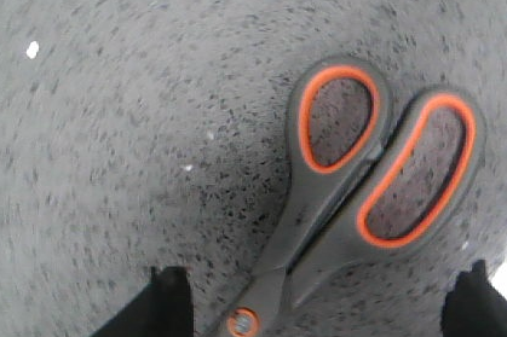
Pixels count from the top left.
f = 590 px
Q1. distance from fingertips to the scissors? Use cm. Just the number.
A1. 10.8

